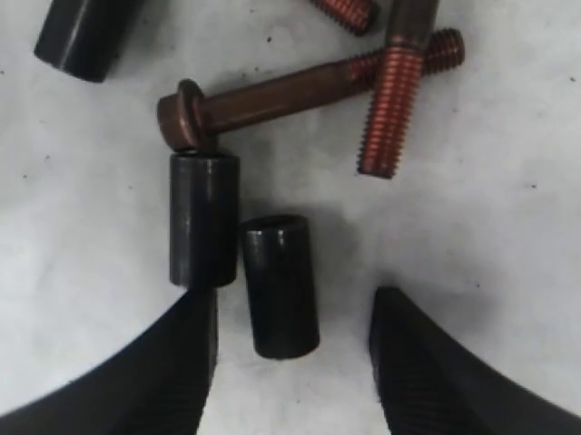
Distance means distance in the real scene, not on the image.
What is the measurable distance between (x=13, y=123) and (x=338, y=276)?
0.358 ft

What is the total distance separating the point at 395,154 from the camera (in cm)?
10.0

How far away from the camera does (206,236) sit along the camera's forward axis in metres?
0.111

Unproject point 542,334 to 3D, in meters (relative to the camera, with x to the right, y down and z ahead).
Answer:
(0.067, 0.036, 0.120)

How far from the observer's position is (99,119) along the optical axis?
13.3cm

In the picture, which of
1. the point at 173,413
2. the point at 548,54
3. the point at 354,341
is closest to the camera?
the point at 173,413

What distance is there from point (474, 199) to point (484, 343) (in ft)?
0.131

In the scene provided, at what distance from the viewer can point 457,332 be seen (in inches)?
4.89

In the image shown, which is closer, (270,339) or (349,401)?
(270,339)

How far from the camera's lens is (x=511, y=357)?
123 mm

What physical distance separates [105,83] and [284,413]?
0.370 feet

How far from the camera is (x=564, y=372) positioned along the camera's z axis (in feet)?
0.398

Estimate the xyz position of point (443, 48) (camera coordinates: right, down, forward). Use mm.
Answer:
(35, -34, 103)

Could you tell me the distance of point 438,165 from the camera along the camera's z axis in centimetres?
11.7

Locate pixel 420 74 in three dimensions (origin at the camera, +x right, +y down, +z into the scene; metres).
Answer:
(0.031, -0.029, 0.107)

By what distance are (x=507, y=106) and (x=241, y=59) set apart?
0.227 ft

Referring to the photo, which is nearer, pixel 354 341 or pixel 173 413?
pixel 173 413

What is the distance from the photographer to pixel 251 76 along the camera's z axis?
12.2 cm

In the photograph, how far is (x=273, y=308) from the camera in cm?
11.2

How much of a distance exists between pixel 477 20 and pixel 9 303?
0.167m

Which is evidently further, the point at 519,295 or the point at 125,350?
the point at 519,295

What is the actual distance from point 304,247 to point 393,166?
0.099 ft

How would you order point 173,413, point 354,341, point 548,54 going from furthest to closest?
point 354,341 → point 548,54 → point 173,413
